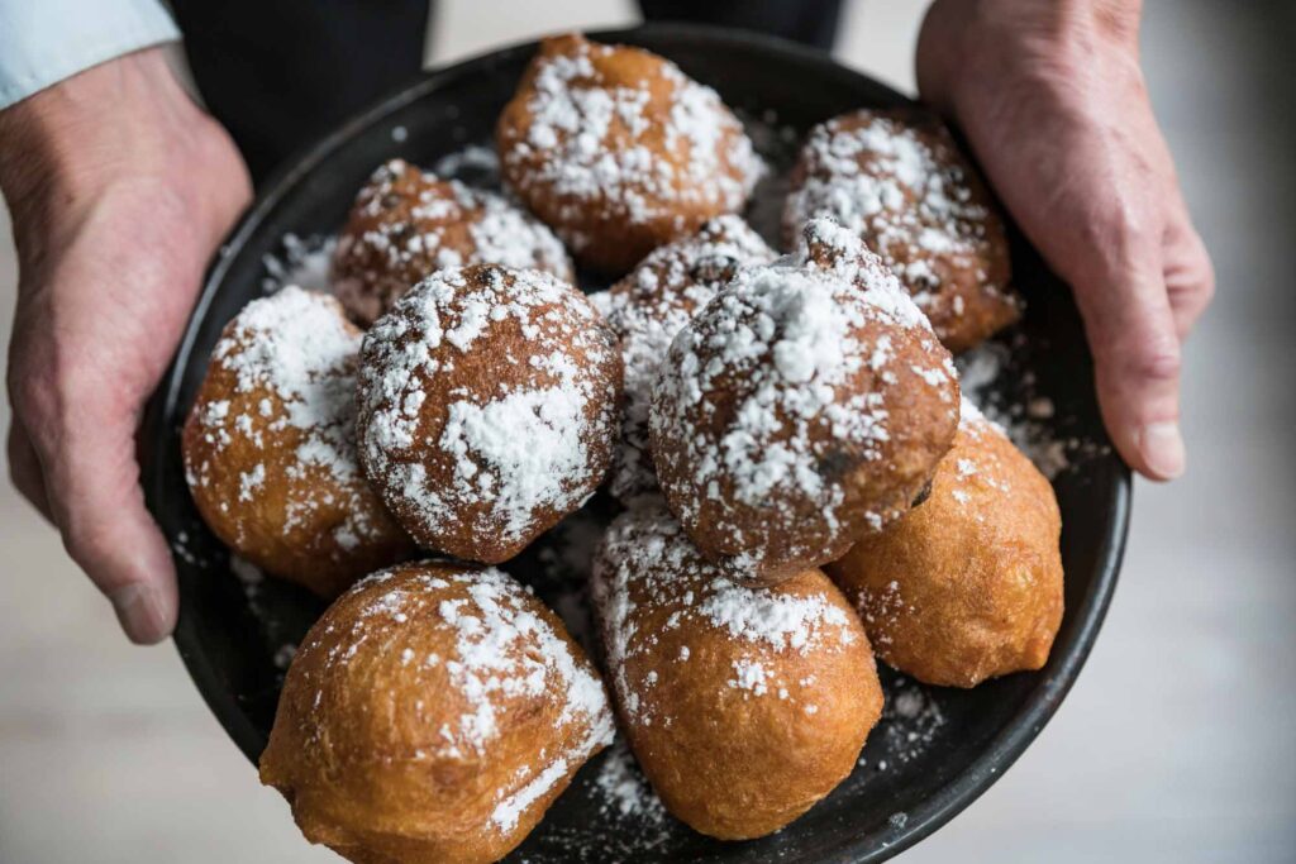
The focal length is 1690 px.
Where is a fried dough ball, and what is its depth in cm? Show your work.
Location: (803, 410)
Edge pixels: (719, 557), (880, 262)
Apparent size = sqrt((880 - 719)^2 + (557 - 262)^2) = 336 px
Real size ≈ 7.0 cm
Depth = focal length * real size / apparent size = 1690 * 7.0 / 336 = 35.2 cm
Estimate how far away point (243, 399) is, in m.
0.405
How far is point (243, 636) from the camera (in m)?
0.433
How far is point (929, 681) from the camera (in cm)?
41.4
